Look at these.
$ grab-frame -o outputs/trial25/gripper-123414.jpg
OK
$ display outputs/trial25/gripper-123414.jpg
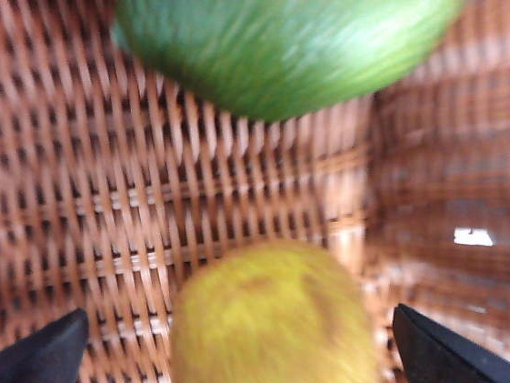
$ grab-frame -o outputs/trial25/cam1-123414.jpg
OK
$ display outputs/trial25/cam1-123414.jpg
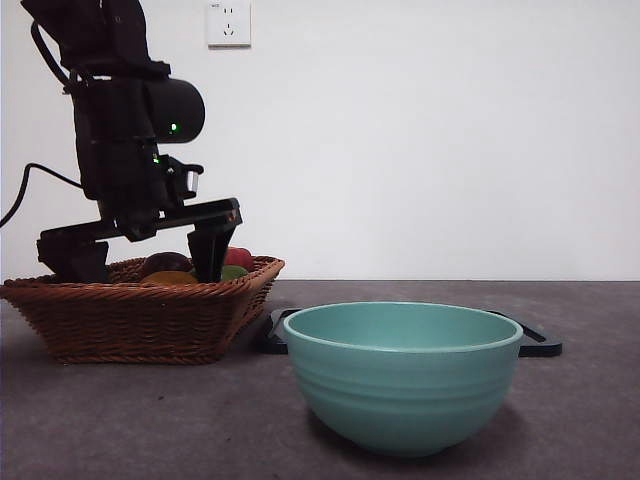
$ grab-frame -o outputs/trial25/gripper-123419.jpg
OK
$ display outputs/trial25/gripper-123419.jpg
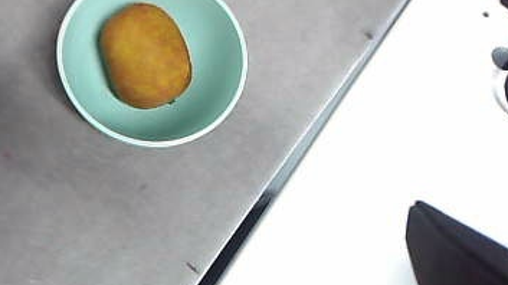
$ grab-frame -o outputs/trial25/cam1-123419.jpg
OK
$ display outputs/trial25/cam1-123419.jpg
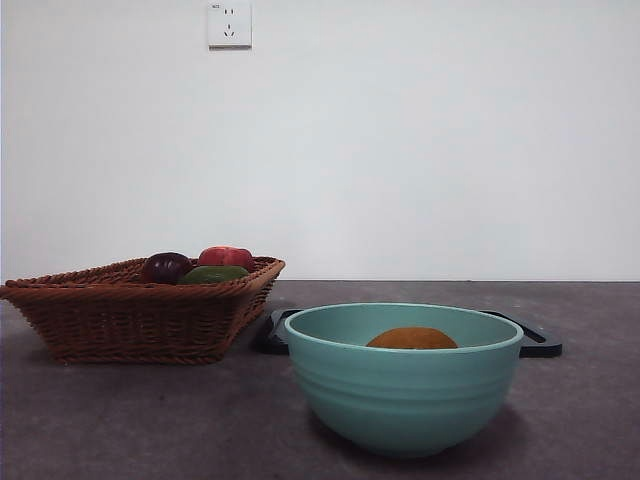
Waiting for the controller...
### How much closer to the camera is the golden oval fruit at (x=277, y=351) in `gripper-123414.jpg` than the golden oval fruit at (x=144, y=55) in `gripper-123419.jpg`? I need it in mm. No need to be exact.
333 millimetres

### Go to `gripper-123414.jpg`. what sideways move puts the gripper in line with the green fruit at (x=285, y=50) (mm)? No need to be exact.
8 millimetres right

